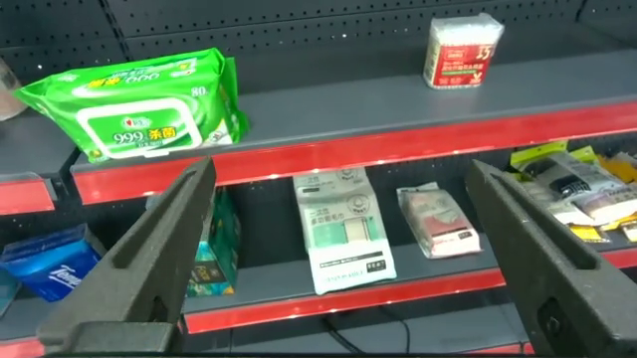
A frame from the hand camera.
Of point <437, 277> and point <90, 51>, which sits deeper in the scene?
Point <437, 277>

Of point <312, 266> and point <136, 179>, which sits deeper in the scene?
Point <312, 266>

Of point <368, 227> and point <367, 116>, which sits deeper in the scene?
Point <368, 227>

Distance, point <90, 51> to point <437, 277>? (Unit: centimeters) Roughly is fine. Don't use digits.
Eighty-two centimetres

